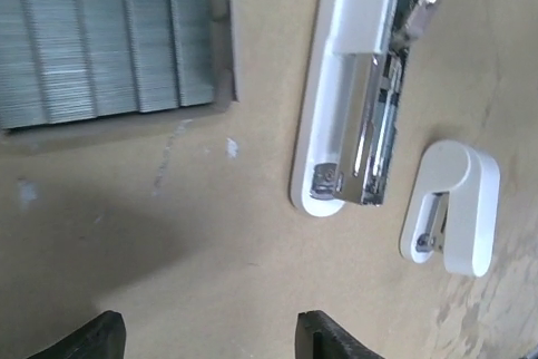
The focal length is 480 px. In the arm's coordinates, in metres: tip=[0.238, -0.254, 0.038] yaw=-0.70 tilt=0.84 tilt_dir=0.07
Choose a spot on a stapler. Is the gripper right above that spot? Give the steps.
Stapler: at (455, 196)
Spot straight below the gripper: (166, 292)
Offset right in the image ~ 0.149 m
Offset up in the image ~ 0.021 m
Image right, in the arm's axes = (cos(yaw), sin(yaw)) = (cos(-0.70), sin(-0.70)) = (0.765, -0.644)
Image up, in the arm's axes = (-sin(yaw), cos(yaw)) = (0.644, 0.765)
Move = offset right * image right + offset up * image up = 0.149 * (0.765, -0.644) + 0.021 * (0.644, 0.765) = (0.128, -0.080) m
New position = tip + move = (0.238, -0.254) + (0.128, -0.080) = (0.366, -0.334) m
Length of the move = sqrt(0.128**2 + (-0.080)**2) = 0.151 m
Lined up (within 0.02 m)? 0.151 >= 0.02, so no
